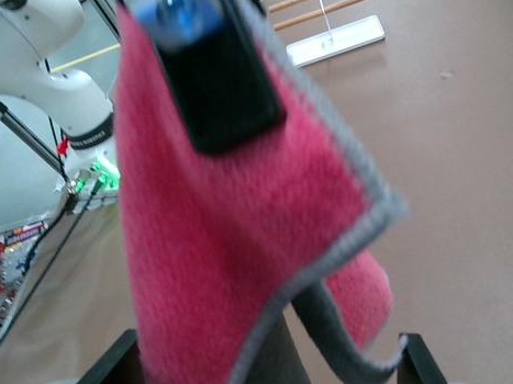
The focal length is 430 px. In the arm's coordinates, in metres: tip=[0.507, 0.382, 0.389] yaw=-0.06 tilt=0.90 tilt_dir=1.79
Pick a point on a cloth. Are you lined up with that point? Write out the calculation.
Cloth: at (237, 234)
Where the gripper would land if lowered vertically: (276, 341)
Error right in the image ≈ 0.014 m, ignoring height (the point only appears left of the landing spot because of the viewpoint)
Error up in the image ≈ 0.004 m
Image right, in the arm's axes = (cos(yaw), sin(yaw)) = (cos(-0.06), sin(-0.06)) = (0.998, -0.060)
Image up, in the arm's axes = (-sin(yaw), cos(yaw)) = (0.060, 0.998)
Move = error right × image right + error up × image up = 0.014 × (0.998, -0.060) + 0.004 × (0.060, 0.998) = (0.014, 0.003) m
New position = tip + move = (0.507, 0.382) + (0.014, 0.003) = (0.521, 0.385) m
Distance to move = √(0.014² + 0.003²) = 0.014 m
Lined up (within 0.02 m)? 0.014 < 0.02, so yes
